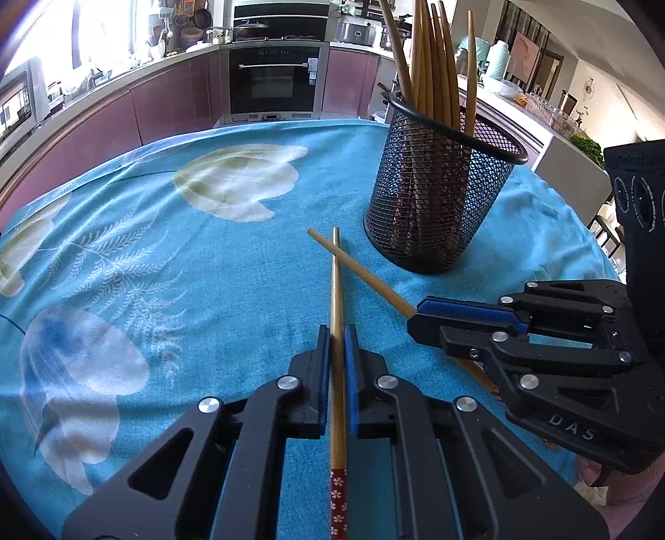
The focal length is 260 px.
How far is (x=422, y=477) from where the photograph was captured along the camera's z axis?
0.137 ft

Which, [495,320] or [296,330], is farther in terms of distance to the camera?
[296,330]

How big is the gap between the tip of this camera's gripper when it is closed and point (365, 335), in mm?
17

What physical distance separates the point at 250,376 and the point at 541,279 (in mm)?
236

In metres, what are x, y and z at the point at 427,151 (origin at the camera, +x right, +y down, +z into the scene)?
(0.046, -0.058, 0.112)

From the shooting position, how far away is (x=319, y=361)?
0.093 meters

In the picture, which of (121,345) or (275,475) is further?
(121,345)

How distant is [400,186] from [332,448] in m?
0.141

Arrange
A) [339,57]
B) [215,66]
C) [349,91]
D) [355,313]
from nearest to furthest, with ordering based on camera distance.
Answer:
[355,313] → [215,66] → [339,57] → [349,91]

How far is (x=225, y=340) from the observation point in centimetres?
12.2

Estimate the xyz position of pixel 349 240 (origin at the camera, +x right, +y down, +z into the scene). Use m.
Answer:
(0.010, -0.019, 0.177)

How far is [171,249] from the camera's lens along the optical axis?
0.494ft

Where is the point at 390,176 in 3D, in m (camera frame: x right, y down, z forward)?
(0.033, -0.055, 0.144)

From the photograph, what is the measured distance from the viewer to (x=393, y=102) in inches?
4.31

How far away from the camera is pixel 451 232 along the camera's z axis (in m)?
0.143

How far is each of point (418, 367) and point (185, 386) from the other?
12.2 cm

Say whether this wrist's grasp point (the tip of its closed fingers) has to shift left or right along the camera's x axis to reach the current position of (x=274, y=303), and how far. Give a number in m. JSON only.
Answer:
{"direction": "left", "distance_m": 0.034}

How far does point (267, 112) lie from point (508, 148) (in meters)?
2.377

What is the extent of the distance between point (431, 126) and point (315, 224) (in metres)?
0.108

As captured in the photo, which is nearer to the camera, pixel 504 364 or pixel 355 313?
pixel 504 364

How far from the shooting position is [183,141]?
0.226m

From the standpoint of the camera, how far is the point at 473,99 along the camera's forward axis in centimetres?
13.2

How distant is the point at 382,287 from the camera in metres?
0.141

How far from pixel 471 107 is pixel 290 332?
18.8 cm

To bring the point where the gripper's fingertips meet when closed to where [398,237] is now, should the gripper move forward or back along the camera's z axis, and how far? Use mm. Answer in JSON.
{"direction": "forward", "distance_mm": 29}

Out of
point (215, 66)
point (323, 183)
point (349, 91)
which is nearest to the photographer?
point (323, 183)

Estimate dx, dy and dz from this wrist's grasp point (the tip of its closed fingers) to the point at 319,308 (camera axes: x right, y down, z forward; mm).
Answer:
(-9, -13, 12)
